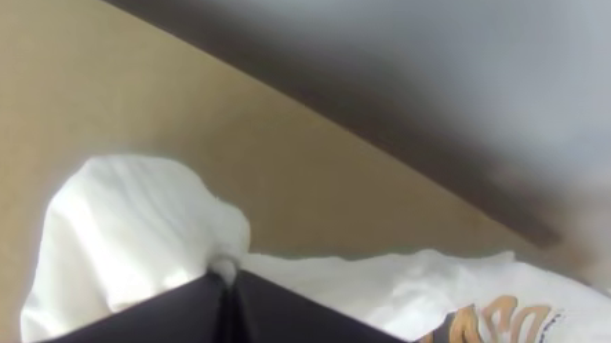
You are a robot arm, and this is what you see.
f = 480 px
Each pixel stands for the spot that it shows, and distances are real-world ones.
Q1. Length of the straight line joining the spot at pixel (491, 205) and the spot at pixel (181, 328)? Roughly is fine.
A1. ~0.82 meters

Q2. Where along the depth axis is the spot at pixel (181, 328), counting from the camera? Roughly is fine.
A2. About 0.07 meters.

Q3. Need depth of the spot at pixel (276, 48) from the camera. Roughly is fine.
A3. 0.52 meters or so.

Q4. The spot at pixel (24, 59) is it farther from camera than the spot at pixel (479, 143)?
A4. Nope

Q5. Is it the spot at pixel (466, 119) or the spot at pixel (362, 53) that's closer to the camera?
A5. The closer one is the spot at pixel (362, 53).

Q6. How far back from the lens is the spot at pixel (491, 205)? Roughly is fine.
A6. It's roughly 0.80 meters from the lens.

